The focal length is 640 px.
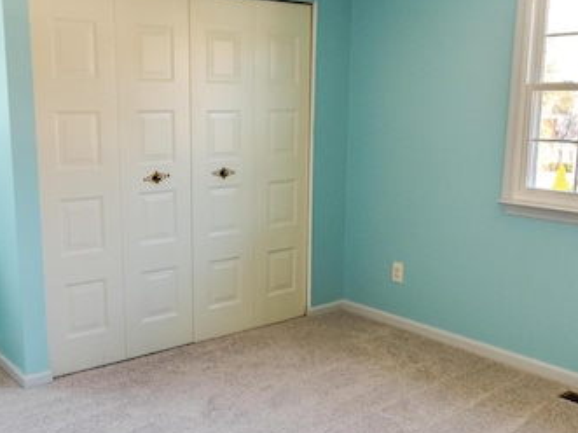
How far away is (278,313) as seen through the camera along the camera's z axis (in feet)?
13.5

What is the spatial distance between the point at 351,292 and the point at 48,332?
206 cm

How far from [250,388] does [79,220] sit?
46.7 inches

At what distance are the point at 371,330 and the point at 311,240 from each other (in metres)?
0.69

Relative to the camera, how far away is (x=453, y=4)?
360 centimetres

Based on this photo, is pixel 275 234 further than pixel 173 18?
Yes

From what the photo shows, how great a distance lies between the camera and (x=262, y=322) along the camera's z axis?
4.03 meters

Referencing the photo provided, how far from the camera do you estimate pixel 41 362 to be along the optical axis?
308cm

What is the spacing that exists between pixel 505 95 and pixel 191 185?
172 centimetres

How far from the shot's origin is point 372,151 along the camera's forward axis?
411 centimetres

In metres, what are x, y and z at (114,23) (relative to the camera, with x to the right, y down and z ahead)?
(-0.86, -0.95, 3.13)

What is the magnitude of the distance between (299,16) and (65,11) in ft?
4.81

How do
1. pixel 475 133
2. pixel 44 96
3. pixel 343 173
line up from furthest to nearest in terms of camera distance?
1. pixel 343 173
2. pixel 475 133
3. pixel 44 96

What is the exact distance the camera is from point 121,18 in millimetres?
3150

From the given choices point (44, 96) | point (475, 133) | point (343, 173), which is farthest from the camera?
point (343, 173)

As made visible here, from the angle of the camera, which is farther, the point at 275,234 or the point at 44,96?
the point at 275,234

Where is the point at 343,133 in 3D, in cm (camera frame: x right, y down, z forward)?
(34, -54, 422)

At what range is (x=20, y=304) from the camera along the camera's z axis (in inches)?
119

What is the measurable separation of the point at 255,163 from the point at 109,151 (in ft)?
3.15

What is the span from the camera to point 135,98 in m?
3.25

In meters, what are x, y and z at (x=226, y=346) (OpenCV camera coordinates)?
(-0.36, 0.75, 3.67)

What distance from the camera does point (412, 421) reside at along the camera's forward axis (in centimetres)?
286

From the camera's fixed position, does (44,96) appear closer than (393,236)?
Yes
